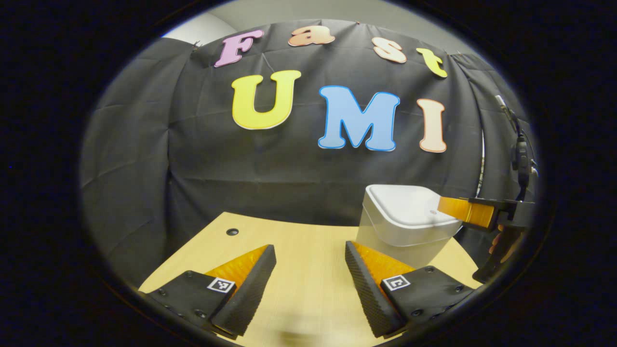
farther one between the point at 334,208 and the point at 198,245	the point at 334,208
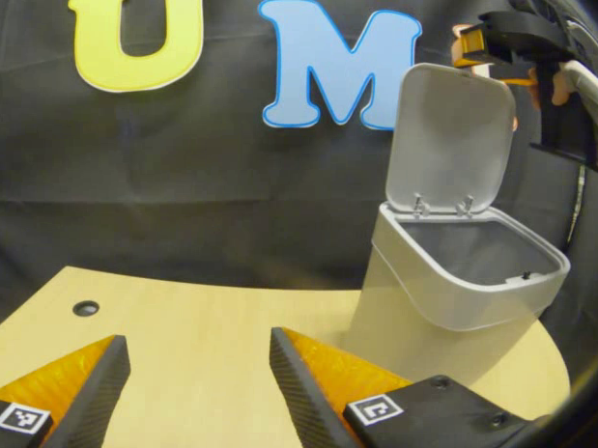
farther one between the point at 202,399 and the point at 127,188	the point at 127,188
